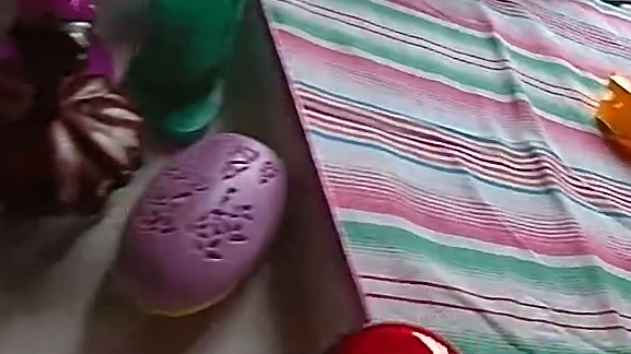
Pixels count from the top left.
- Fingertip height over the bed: 7 centimetres
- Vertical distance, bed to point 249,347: 0 centimetres
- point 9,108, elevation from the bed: 4 centimetres
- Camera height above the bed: 18 centimetres
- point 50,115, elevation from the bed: 4 centimetres
